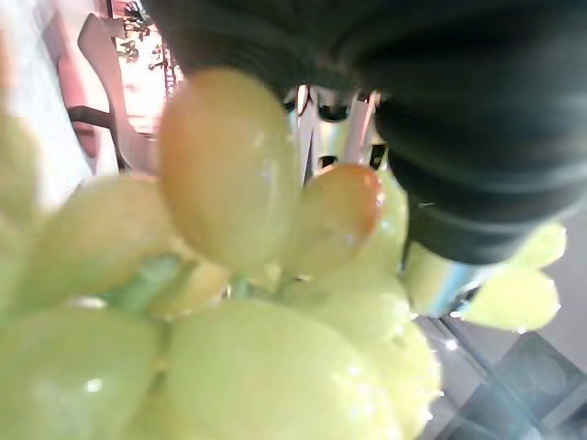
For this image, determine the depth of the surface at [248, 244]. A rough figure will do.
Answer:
~8 centimetres
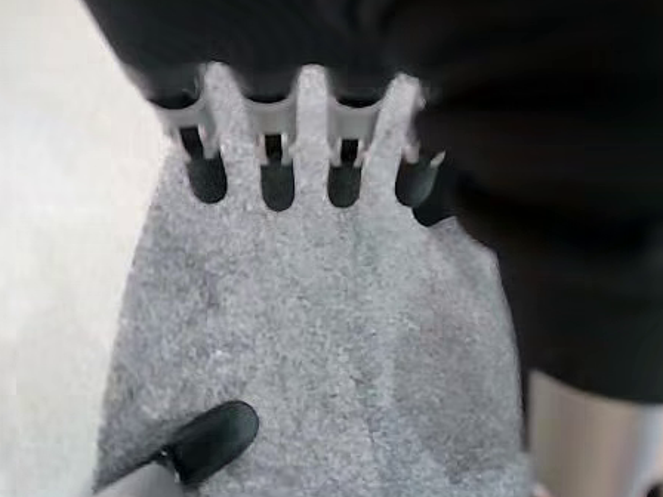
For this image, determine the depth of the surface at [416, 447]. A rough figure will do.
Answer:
~61 centimetres
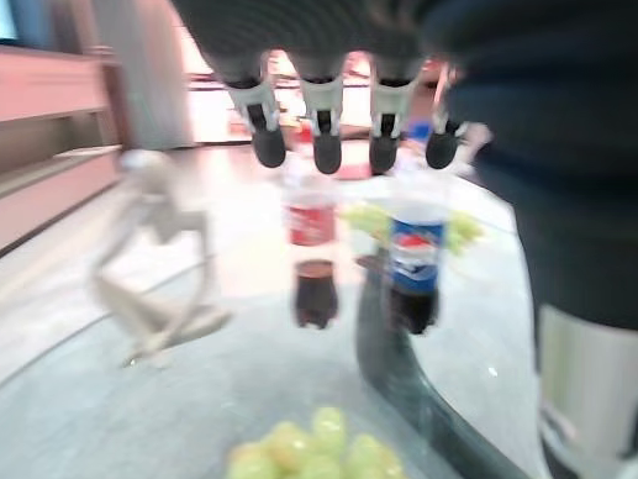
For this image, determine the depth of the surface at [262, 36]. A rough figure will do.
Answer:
~9 centimetres
